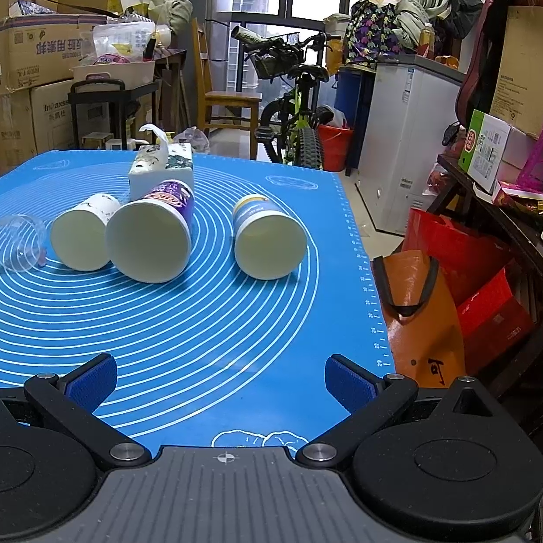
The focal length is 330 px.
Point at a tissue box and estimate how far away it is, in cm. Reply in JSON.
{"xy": [164, 172], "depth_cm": 41.1}
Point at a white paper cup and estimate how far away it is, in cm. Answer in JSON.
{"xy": [85, 233], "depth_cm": 29.0}
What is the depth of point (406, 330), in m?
0.540
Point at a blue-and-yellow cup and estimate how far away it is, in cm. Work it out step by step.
Position in the image: (266, 240)
Edge pixels: (233, 237), (306, 235)
Size in the image = √((306 − 233)² + (237 − 235)²) = 73 px
Physical size ≈ 6.8 cm
Depth = focal length × physical size / size in the image = 330 × 6.8 / 73 = 30.7 cm
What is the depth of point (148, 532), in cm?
3.7
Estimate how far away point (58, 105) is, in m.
0.795
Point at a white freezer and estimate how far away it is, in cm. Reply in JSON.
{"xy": [410, 141], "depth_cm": 107.9}
